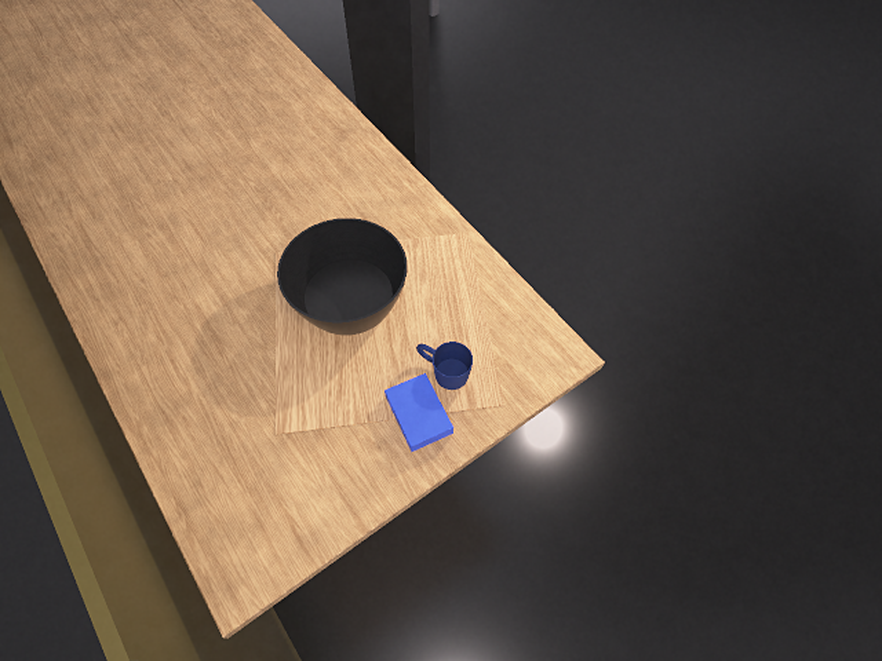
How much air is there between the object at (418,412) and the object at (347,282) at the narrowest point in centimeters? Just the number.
12.3
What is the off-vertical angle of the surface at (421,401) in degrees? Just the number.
90
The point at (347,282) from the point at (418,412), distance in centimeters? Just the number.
32.1
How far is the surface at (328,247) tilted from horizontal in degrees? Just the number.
71
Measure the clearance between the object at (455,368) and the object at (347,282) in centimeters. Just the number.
8.2
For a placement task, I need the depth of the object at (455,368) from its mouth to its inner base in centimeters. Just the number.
5.6
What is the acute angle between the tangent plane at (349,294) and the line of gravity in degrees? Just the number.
90
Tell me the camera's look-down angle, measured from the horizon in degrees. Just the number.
60
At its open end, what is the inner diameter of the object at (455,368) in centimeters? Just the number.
6.8
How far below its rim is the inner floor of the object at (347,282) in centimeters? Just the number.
9.1
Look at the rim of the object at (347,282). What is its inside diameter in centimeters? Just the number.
22.9
